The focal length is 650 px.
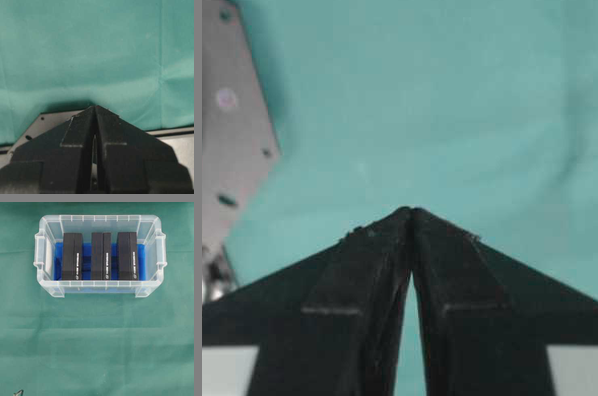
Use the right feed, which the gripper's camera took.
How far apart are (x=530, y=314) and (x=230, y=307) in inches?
1.74

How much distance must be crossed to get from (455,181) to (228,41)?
0.163 metres

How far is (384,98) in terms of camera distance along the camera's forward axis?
382 millimetres

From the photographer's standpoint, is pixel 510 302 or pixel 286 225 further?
pixel 286 225

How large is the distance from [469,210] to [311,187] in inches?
4.15

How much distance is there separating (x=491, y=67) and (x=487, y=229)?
113mm

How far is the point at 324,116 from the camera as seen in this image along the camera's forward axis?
15.10 inches

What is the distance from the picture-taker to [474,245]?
0.420ft

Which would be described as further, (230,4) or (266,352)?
(230,4)

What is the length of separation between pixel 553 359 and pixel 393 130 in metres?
0.317

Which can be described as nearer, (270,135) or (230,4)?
(230,4)

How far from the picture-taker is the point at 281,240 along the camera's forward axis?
1.385 ft

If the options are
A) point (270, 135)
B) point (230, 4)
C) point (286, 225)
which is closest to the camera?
point (230, 4)

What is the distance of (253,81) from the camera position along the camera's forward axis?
354 mm

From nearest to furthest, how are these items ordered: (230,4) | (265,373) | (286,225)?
(265,373) < (230,4) < (286,225)

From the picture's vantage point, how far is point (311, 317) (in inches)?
3.70

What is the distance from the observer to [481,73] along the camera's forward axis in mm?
382

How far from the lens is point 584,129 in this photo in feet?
1.344

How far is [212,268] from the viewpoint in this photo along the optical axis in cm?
41.9

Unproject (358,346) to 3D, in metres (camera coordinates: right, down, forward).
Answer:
(-0.006, 0.021, 0.092)

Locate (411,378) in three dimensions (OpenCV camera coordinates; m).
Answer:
(0.009, 0.138, 0.496)

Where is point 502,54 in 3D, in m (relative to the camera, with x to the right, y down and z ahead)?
(0.060, -0.084, 0.378)

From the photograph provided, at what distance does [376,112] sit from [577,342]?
12.18 inches
